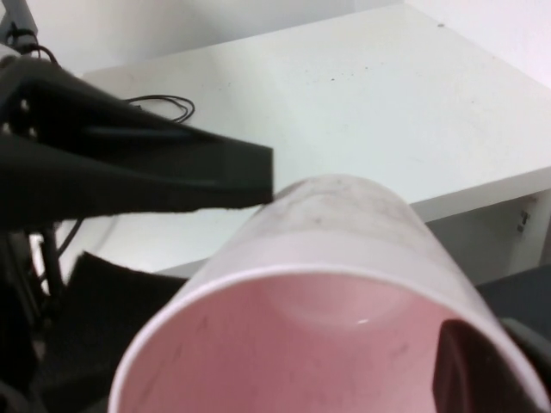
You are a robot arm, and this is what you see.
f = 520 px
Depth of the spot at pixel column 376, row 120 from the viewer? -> Close to 0.673 m.
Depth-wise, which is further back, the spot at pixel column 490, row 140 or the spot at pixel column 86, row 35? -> The spot at pixel column 86, row 35, it's more distant.
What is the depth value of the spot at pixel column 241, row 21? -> Its depth is about 1.031 m.
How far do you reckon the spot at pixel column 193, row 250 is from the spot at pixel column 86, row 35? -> Around 0.666 m, point to point.
